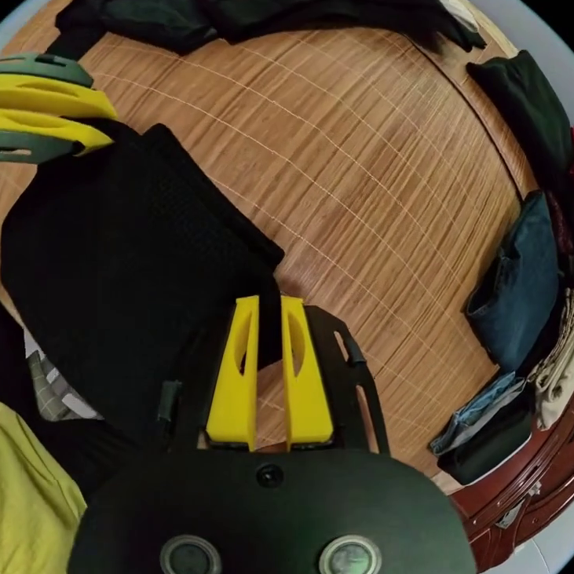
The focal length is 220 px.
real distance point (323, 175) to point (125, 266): 0.256 meters
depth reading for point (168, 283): 0.216 meters
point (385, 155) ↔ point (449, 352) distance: 0.377 meters
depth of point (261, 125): 0.228 meters
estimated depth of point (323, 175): 0.256 meters
